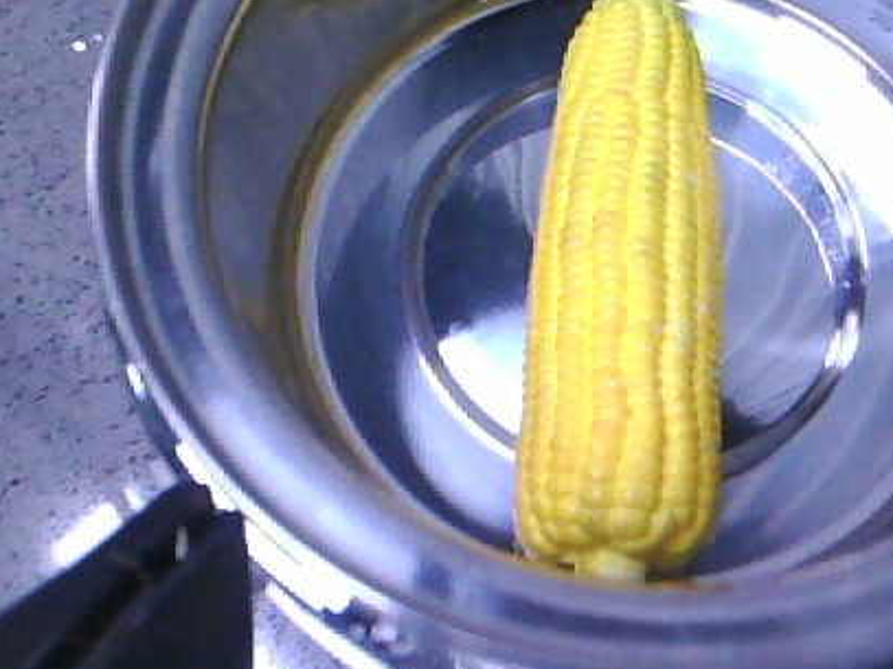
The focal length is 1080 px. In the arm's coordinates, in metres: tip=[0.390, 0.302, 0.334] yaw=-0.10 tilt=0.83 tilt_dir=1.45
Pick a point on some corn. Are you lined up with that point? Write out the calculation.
Corn: pixel (617, 435)
Spot straight below the gripper: (568, 651)
Error right in the image: about 0.011 m
Error up in the image: about 0.047 m
Image right, in the arm's axes = (cos(yaw), sin(yaw)) = (cos(-0.10), sin(-0.10)) = (0.995, -0.100)
Image up, in the arm's axes = (-sin(yaw), cos(yaw)) = (0.100, 0.995)
Move = error right * image right + error up * image up = 0.011 * (0.995, -0.100) + 0.047 * (0.100, 0.995) = (0.016, 0.046) m
Target = tip + move = (0.390, 0.302) + (0.016, 0.046) = (0.406, 0.348) m
Distance to move = sqrt(0.016^2 + 0.046^2) = 0.049 m
Lined up (within 0.02 m)? 0.049 >= 0.02, so no
